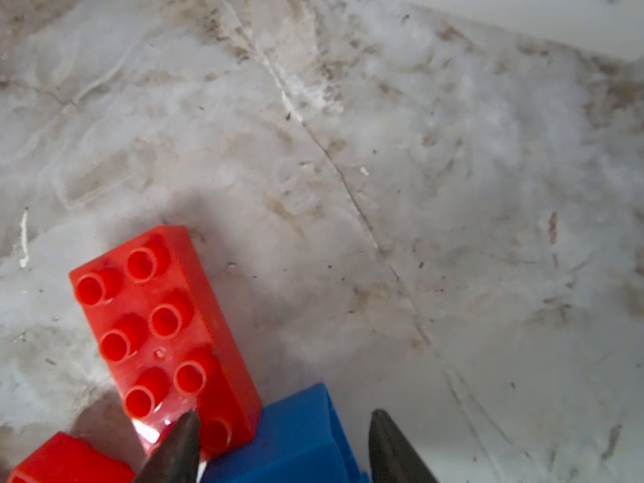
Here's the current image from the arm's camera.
Prompt: From the camera's view, which of right or left makes the statement 'the blue lego near (x=280, y=473) lies to the ___ of the red lego near (x=163, y=324)' true?
Response: Right

Prompt: Quick one: tapping the blue lego near (x=280, y=473) to move it farther from the red lego near (x=163, y=324). left or right side, as seen in the image?
Response: Left

